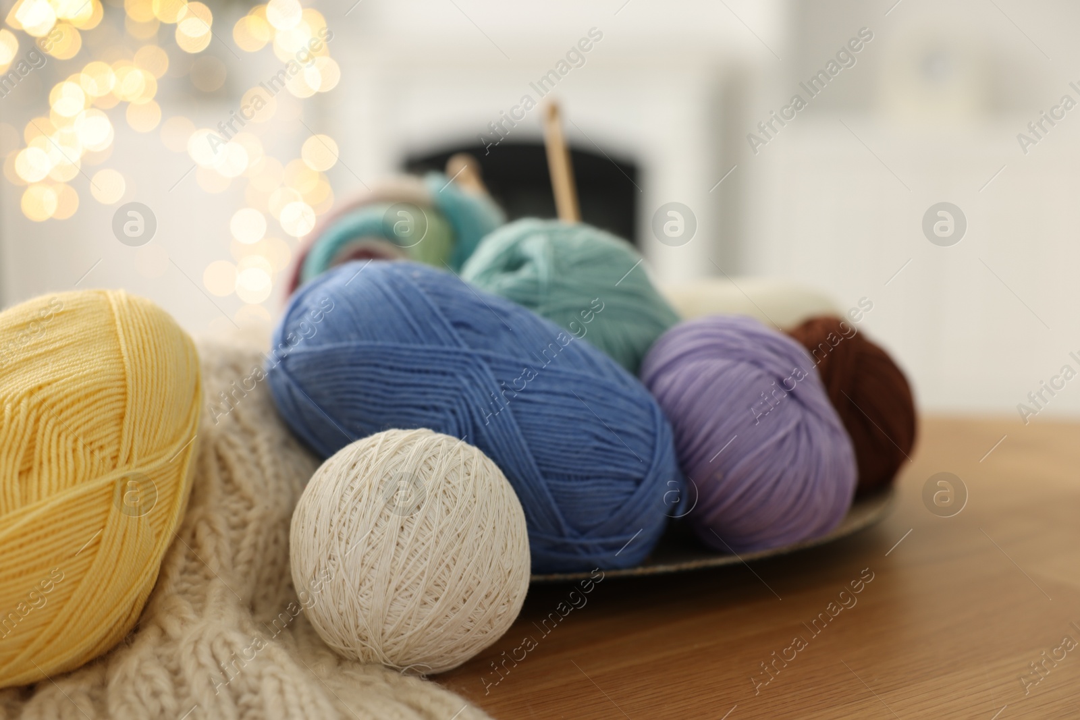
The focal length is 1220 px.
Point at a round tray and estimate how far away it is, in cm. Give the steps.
Position in the image: (699, 556)
Endpoints: (534, 582), (887, 514)
Size in the image = sqrt((887 - 534)**2 + (582 - 514)**2) = 359 px
Actual size ~ 13.4 cm
Distance from the camera = focal length * actual size / size in the image = 1220 * 13.4 / 359 = 45.5 cm
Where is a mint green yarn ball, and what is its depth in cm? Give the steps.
Position in the image: (576, 283)
Endpoints: (483, 239), (671, 326)
Size in the image = sqrt((671 - 483)**2 + (326 - 239)**2) = 207 px
Actual size ~ 7.9 cm
Distance from the camera = focal length * actual size / size in the image = 1220 * 7.9 / 207 = 46.6 cm
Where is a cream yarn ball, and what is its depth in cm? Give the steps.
Position in the image: (410, 550)
Endpoints: (350, 445), (469, 656)
Size in the image = sqrt((469 - 350)**2 + (656 - 445)**2) = 242 px
Actual size ~ 7.2 cm
Distance from the camera = focal length * actual size / size in the image = 1220 * 7.2 / 242 = 36.3 cm
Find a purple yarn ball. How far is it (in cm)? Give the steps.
Position in the image: (752, 434)
Endpoints: (694, 320), (806, 538)
Size in the image = sqrt((806 - 694)**2 + (538 - 320)**2) = 245 px
Actual size ~ 8.7 cm
Distance from the camera = focal length * actual size / size in the image = 1220 * 8.7 / 245 = 43.3 cm
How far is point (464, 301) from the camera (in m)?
0.419
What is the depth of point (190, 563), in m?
0.383
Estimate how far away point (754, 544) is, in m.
0.442
